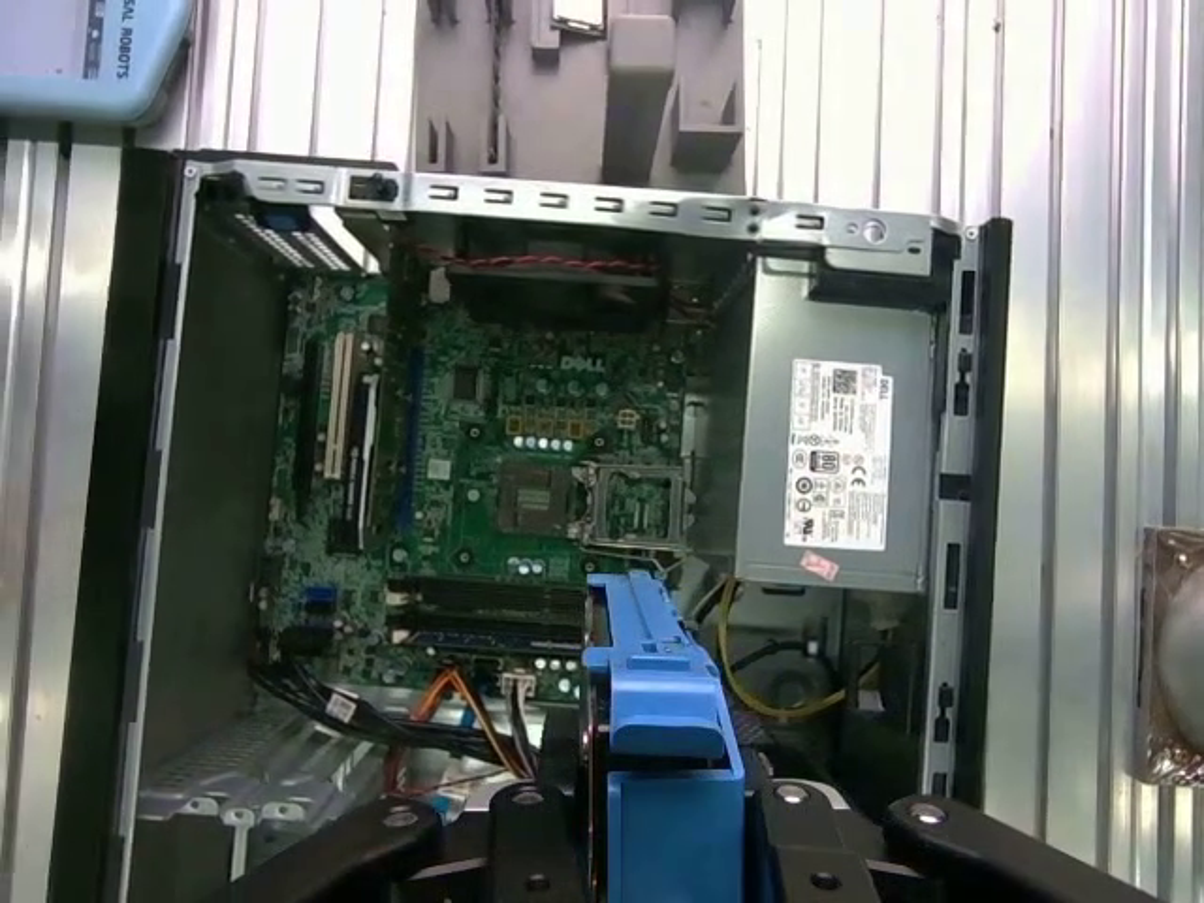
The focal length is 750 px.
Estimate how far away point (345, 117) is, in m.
0.48
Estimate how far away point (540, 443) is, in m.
0.44
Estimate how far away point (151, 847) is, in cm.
29.9
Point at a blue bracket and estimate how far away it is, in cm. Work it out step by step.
Location: (674, 813)
Edges: (609, 744), (733, 731)
Span in the image = sqrt((733 - 609)^2 + (744 - 731)^2) = 125 px
Actual span: about 2.0 cm
Distance from the camera = focal length * actual span / span in the image = 750 * 2.0 / 125 = 12.0 cm
